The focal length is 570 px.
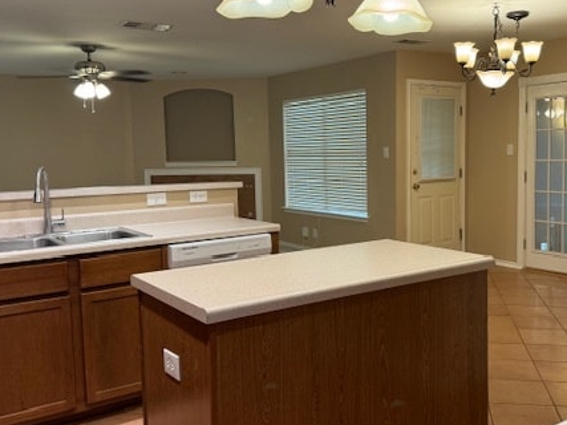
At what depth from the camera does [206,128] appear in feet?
28.7

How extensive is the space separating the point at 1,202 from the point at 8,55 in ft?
12.1

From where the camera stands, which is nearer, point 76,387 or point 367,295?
point 367,295

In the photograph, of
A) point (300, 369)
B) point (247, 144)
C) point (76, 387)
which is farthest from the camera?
point (247, 144)

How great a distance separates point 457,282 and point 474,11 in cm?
296

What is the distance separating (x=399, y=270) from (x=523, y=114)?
4.51 m

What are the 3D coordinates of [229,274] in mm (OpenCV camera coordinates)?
(-187, 215, 2015)

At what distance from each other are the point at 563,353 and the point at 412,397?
212 cm

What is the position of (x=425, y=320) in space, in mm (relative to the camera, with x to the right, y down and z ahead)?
(509, 387, 2016)

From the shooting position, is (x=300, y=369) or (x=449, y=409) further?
(x=449, y=409)

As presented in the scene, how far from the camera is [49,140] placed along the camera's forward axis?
815 cm

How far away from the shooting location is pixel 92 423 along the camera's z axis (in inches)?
117

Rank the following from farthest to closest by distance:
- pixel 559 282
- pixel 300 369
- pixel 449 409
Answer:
1. pixel 559 282
2. pixel 449 409
3. pixel 300 369

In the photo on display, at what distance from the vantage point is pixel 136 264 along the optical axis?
2.99m

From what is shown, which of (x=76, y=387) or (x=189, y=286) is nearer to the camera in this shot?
(x=189, y=286)

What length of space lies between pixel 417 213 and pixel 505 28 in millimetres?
2112

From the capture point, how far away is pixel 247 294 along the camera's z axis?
1729 millimetres

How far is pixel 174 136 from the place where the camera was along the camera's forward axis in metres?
8.76

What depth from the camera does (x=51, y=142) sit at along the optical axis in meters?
8.16

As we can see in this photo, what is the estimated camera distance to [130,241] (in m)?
2.98

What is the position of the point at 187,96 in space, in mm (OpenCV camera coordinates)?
(-1431, -1755, 8698)

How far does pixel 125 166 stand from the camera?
8.69 metres

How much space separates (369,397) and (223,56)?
5138 mm
